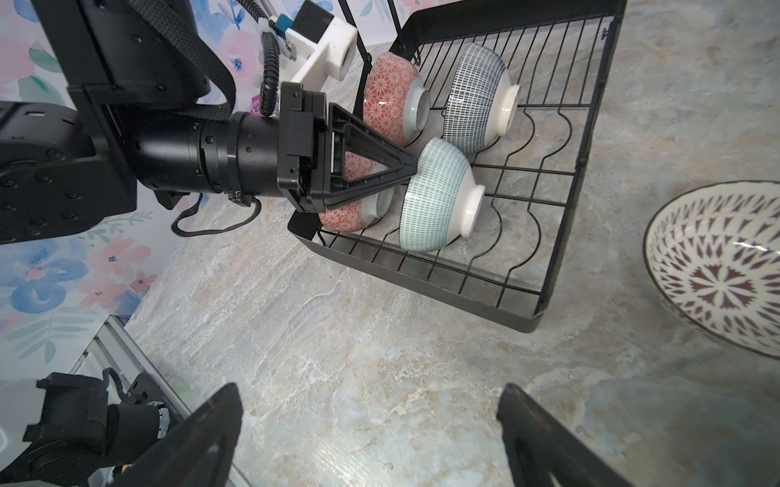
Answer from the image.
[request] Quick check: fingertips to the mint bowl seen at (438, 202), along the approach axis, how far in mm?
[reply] 175 mm
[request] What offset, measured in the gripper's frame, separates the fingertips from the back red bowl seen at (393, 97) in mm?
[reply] Right: 21 mm, up: 89 mm and forward: 308 mm
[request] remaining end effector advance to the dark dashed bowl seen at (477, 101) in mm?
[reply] 251 mm
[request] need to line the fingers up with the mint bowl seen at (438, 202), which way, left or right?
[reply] Right
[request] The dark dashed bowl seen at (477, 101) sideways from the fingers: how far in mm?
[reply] Right: 105 mm
